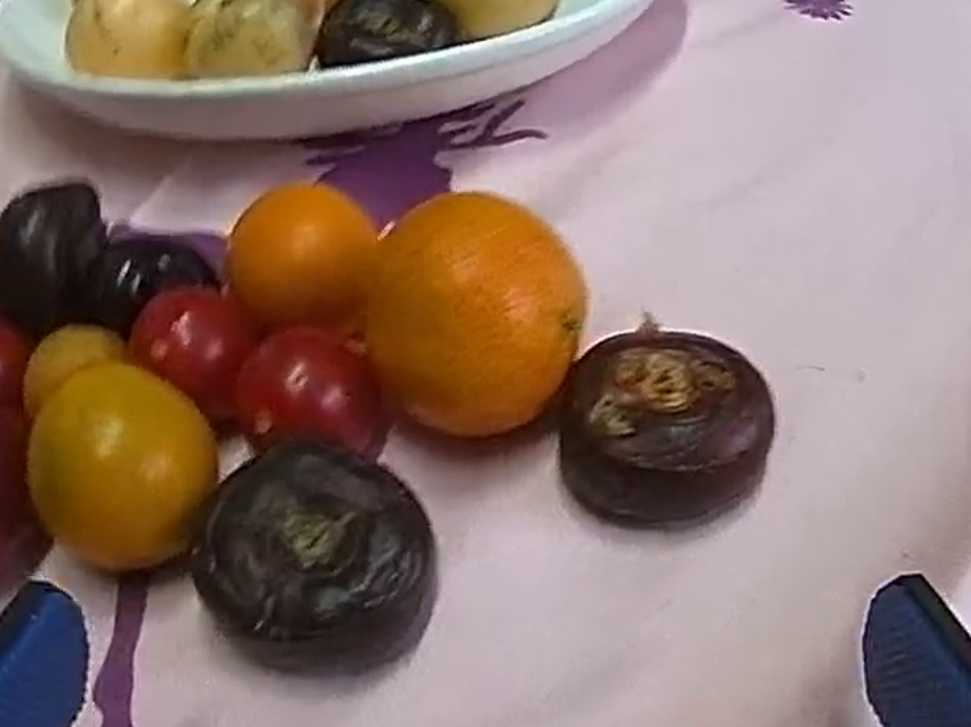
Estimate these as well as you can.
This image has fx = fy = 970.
<question>If a crop box centered on the orange at pixel column 476, row 296 were slid until it was centered on the dark brown fruit at pixel column 669, row 424, would it slide left or right?
a. right
b. left</question>
<answer>a</answer>
<question>Which side of the dark brown fruit at pixel column 669, row 424 needs a block so the orange at pixel column 476, row 296 can't slide sideways into it, left or right, from the camera's view?
a. right
b. left</question>
<answer>b</answer>
